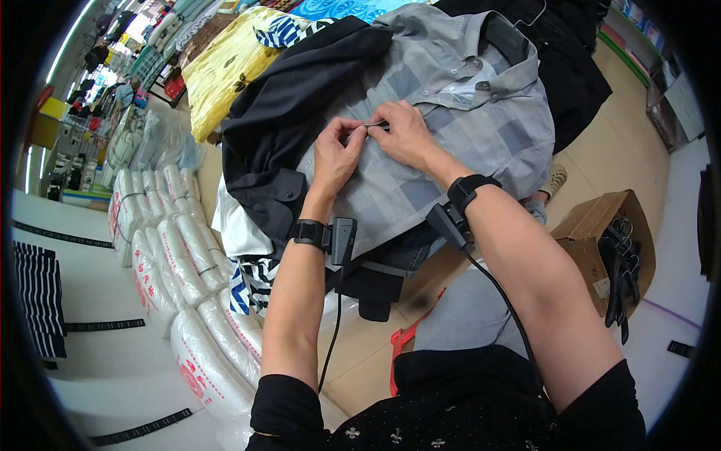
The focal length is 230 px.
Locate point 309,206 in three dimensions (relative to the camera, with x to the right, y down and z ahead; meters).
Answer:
(-0.081, -0.024, 0.334)

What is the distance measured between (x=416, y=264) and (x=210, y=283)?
1.119 meters

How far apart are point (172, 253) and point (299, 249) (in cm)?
113.1

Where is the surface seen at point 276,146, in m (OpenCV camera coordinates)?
(-0.167, -0.144, 0.400)

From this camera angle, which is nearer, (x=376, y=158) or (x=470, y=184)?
(x=470, y=184)

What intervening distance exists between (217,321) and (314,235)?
1.023 metres

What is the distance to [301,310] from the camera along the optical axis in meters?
0.278

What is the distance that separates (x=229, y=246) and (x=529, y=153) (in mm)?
625

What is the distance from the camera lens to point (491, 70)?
11.63 inches

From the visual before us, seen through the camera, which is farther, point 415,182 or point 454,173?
point 415,182

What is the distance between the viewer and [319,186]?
0.345 metres

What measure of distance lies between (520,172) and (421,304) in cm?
83.1

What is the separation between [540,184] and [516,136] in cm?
9.5

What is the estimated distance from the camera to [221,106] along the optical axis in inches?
18.74

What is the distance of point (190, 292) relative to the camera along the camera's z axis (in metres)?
0.893

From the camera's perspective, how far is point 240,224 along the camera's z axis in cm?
44.2

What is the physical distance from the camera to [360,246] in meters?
0.461

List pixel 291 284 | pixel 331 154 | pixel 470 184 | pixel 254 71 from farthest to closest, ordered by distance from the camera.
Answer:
pixel 254 71 > pixel 331 154 > pixel 291 284 > pixel 470 184

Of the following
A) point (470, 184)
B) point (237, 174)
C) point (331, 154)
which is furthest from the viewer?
point (237, 174)

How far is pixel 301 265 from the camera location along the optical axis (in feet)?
0.987

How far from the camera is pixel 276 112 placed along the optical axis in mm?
338

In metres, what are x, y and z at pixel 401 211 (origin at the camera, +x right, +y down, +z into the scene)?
(0.064, -0.019, 0.393)

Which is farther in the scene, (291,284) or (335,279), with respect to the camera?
(335,279)
